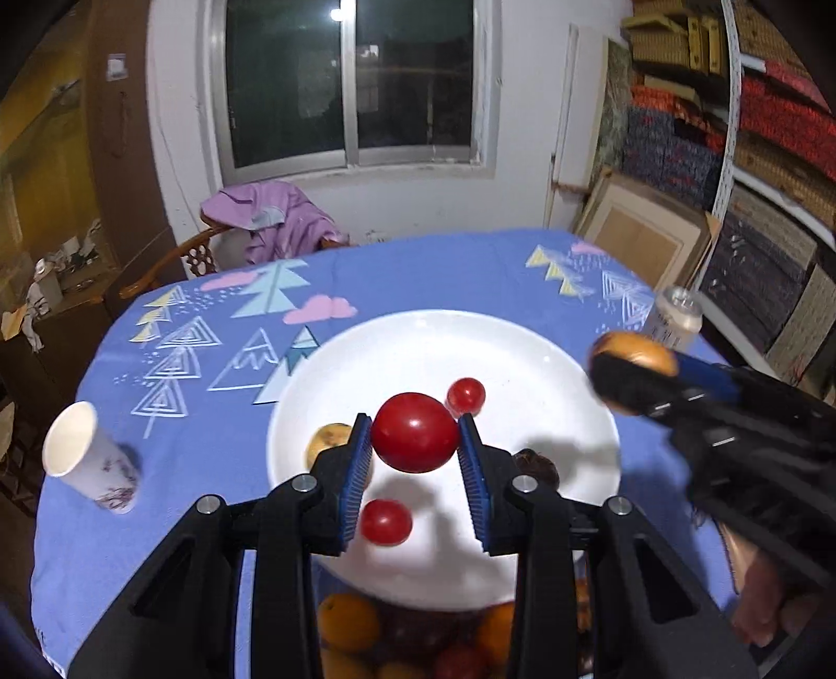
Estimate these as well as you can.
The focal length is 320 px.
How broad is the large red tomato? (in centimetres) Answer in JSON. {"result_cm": 3.2}
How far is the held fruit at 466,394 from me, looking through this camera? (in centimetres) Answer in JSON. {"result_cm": 24.0}
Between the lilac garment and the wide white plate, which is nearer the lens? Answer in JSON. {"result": "wide white plate"}
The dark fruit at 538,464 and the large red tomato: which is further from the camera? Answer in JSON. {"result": "dark fruit"}
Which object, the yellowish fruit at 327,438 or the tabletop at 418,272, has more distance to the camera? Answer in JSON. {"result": "tabletop"}
